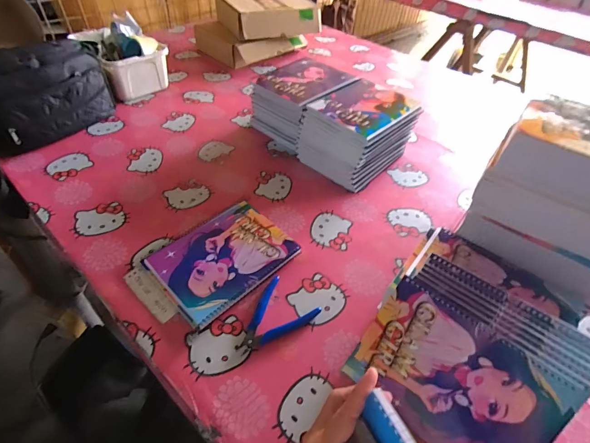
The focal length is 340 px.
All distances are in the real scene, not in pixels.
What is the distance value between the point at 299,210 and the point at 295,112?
0.669 ft

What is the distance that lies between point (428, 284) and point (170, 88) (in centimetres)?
84.8

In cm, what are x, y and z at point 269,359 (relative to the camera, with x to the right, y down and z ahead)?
(-3.3, 17.8, 43.3)

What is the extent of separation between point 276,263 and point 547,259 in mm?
378

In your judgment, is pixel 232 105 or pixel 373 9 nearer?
pixel 232 105

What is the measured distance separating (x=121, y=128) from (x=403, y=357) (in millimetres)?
753

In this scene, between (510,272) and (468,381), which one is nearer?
(468,381)

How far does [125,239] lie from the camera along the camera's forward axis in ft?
1.808

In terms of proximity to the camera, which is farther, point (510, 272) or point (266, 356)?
point (510, 272)

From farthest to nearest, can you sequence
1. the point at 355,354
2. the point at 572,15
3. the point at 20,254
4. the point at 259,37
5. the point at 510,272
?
the point at 572,15 > the point at 259,37 > the point at 20,254 > the point at 510,272 > the point at 355,354

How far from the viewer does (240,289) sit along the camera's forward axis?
49.3 cm

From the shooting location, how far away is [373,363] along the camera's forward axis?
417mm

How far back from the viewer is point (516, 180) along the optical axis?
446 millimetres

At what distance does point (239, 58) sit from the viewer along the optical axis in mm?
999

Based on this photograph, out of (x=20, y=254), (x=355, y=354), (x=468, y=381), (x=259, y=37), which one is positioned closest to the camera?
(x=468, y=381)

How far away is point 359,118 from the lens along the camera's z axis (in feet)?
2.080

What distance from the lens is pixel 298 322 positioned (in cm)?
46.9

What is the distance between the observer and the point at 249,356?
43.4 cm

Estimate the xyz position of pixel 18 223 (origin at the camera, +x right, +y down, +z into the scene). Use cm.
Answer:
(-55.9, 0.3, 66.5)

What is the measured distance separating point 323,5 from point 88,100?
151.5 cm

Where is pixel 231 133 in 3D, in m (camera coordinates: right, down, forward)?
(-0.153, -0.211, 0.797)

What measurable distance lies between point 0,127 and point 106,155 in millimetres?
178

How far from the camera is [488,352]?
0.374 m
